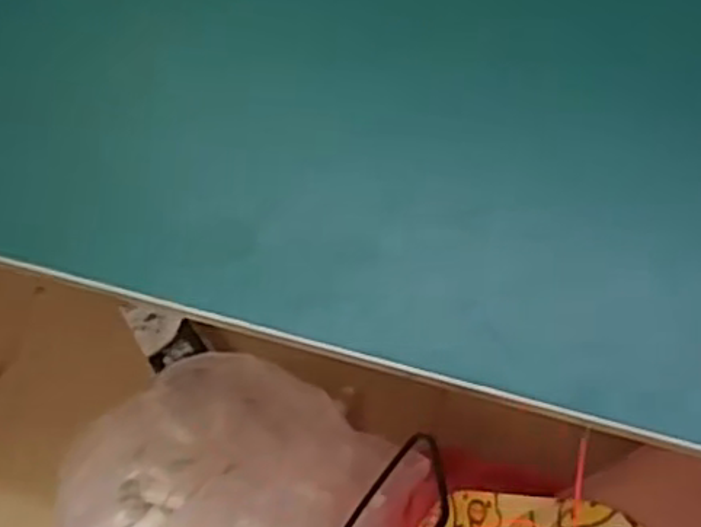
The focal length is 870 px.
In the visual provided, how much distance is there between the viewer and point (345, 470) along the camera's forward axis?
0.721 metres

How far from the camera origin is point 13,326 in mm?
1052

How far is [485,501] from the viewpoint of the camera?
1.687ft

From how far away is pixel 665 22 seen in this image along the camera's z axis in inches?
11.80

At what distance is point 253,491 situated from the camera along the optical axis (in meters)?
0.702

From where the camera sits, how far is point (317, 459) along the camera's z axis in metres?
0.728

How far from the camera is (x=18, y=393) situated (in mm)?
1053
